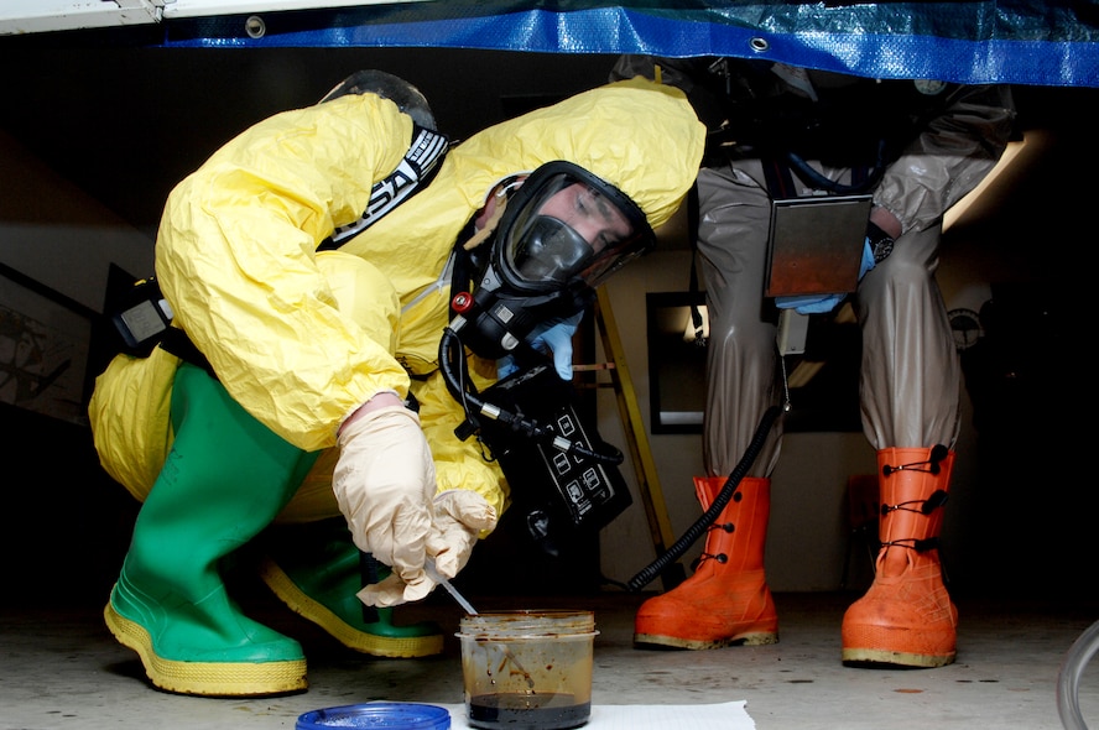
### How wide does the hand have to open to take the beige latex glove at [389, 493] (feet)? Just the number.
0.3

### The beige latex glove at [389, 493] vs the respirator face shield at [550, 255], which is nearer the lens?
beige latex glove

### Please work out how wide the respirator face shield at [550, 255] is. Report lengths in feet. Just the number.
0.5

